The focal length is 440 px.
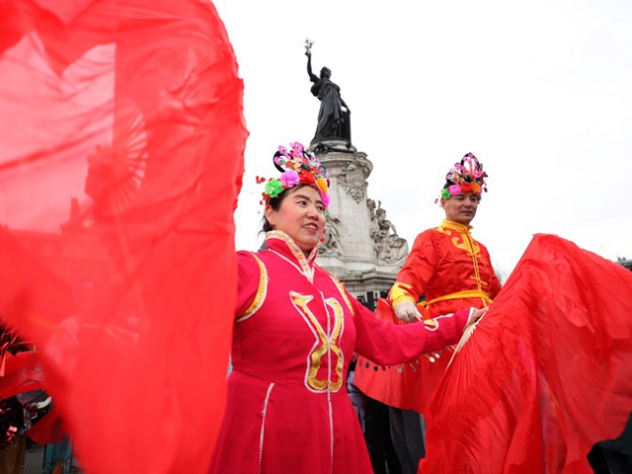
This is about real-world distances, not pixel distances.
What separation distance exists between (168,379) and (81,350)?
0.70 ft

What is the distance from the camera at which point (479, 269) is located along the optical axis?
377 cm

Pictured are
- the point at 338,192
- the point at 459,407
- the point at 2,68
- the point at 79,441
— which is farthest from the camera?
the point at 338,192

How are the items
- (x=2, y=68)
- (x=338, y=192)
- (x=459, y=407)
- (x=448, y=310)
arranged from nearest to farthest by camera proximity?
(x=2, y=68) → (x=459, y=407) → (x=448, y=310) → (x=338, y=192)

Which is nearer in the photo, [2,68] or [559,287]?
[2,68]

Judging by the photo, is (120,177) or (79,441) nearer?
(79,441)

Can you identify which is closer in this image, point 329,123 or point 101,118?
point 101,118

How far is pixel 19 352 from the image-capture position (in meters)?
2.48

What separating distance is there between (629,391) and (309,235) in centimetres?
177

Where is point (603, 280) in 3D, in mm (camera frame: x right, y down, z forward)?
(1586, 243, 2567)

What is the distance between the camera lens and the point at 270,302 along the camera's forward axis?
6.61 feet

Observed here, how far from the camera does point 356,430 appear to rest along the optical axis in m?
2.11

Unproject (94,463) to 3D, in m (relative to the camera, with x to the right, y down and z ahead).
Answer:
(-0.48, 0.49, 0.93)

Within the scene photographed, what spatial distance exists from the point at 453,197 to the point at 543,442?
2264mm

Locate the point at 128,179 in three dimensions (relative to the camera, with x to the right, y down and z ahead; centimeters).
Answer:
(-52, -16, 120)

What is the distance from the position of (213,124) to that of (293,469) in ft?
4.60

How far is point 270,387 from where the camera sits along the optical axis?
193 centimetres

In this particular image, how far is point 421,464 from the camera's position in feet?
7.93

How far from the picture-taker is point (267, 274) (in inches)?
84.0

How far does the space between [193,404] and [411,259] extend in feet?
9.30

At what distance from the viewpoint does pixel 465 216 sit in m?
4.00

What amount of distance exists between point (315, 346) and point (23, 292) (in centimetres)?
129

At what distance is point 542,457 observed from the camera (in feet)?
7.22
